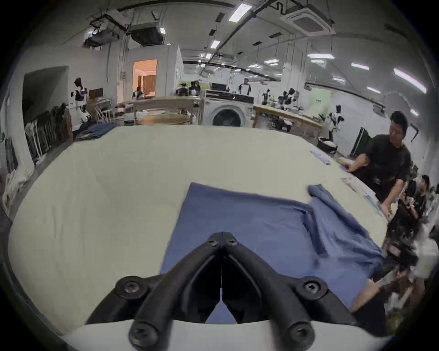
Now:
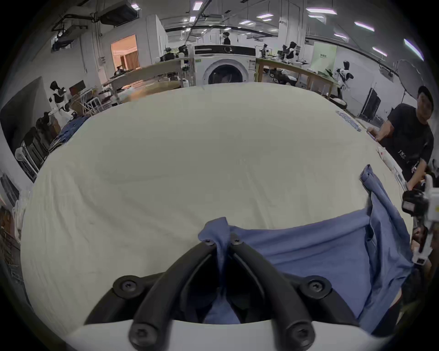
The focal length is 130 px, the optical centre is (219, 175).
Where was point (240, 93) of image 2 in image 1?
[233, 136]
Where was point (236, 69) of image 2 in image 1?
[236, 113]
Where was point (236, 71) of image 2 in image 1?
[237, 116]
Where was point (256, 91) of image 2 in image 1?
[246, 135]
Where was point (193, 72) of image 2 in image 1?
[201, 111]
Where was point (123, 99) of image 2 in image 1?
[139, 120]
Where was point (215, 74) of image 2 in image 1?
[218, 116]
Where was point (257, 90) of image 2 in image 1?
[249, 135]
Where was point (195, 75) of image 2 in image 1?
[202, 113]
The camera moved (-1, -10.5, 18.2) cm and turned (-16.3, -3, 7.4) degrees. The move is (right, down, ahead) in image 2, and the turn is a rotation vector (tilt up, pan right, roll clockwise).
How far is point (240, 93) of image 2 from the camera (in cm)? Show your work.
Match in image 1: (233, 136)
Lens distortion: too large to triangulate
Estimated depth ≈ 48.9 cm
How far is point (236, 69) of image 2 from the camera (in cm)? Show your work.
Match in image 1: (236, 113)
Lens distortion: too large to triangulate
Estimated depth ≈ 95.3 cm
